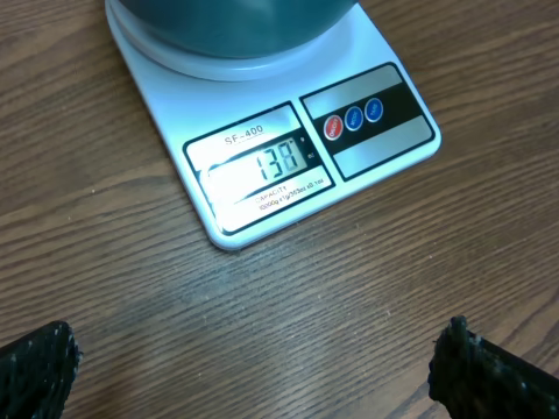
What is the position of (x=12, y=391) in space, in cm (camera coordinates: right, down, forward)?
(-5.1, 3.5, 6.9)

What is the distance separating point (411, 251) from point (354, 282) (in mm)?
39

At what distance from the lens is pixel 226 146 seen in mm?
205

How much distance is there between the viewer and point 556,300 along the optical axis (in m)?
0.223

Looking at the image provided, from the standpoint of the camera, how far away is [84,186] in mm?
207

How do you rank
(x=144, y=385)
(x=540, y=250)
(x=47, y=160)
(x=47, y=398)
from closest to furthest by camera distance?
(x=47, y=398)
(x=144, y=385)
(x=47, y=160)
(x=540, y=250)

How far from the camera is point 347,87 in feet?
0.744

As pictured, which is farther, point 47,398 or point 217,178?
point 217,178

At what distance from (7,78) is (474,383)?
0.277 metres

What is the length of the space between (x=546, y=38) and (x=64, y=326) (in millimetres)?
360

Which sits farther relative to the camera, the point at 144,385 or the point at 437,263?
the point at 437,263

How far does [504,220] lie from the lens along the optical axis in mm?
236

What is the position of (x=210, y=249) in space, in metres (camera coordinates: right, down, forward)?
(-0.038, 0.022, 0.206)

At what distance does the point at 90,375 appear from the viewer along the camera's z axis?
178 mm

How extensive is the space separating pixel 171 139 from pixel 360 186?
4.22 inches

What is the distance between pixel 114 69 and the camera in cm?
23.4

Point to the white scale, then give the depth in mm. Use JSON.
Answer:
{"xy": [273, 164], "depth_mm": 208}

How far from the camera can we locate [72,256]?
0.194 meters
